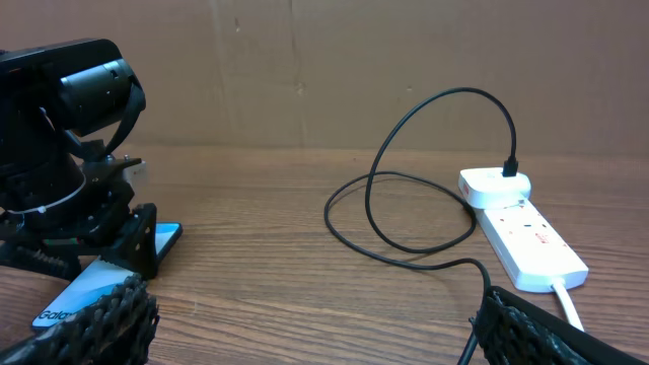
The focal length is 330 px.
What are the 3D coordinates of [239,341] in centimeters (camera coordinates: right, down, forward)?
(-6.9, 13.6, 27.8)

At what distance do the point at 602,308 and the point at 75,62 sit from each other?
477 mm

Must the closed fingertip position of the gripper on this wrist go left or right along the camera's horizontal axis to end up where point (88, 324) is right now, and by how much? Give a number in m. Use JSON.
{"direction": "left", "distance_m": 0.049}

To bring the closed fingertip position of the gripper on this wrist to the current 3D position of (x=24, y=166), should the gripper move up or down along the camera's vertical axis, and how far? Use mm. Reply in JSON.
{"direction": "up", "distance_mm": 46}

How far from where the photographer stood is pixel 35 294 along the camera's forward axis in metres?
0.339

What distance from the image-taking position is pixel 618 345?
25.4cm

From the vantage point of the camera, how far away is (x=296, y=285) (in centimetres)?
33.0

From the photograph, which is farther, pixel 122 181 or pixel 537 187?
pixel 537 187

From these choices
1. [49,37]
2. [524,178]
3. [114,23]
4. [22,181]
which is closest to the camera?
[22,181]

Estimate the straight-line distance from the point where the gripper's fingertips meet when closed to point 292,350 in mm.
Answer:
203

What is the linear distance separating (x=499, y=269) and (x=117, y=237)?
1.202 feet

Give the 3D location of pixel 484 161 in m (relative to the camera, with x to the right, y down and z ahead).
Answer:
(0.268, -0.032, 0.540)

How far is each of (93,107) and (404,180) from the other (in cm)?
39.5

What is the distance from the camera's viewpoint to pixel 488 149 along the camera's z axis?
0.575 metres

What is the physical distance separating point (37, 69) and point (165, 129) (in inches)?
18.52

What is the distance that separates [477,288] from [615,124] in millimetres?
423

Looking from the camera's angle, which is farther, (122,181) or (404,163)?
(404,163)

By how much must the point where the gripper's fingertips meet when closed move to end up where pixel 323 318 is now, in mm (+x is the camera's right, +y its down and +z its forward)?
(2, 88, 198)

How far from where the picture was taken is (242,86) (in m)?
0.611

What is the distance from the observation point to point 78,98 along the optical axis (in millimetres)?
249

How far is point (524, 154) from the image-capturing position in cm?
55.4

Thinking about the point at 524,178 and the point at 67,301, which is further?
the point at 524,178

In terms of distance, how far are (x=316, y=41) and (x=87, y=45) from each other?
366 mm

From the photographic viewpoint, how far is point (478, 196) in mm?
378

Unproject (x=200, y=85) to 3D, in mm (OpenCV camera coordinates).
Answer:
(-232, -183, 628)

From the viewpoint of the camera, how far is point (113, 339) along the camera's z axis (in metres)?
0.075

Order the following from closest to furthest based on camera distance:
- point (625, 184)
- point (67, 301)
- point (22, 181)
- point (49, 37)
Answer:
1. point (22, 181)
2. point (67, 301)
3. point (625, 184)
4. point (49, 37)
